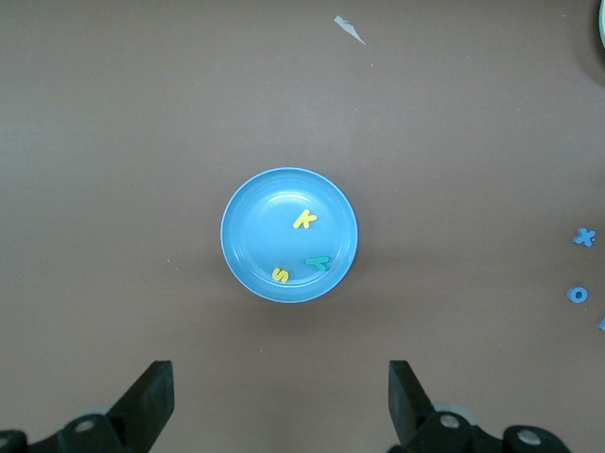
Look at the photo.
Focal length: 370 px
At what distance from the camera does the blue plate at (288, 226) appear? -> 544mm.
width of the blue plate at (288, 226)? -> 195mm.
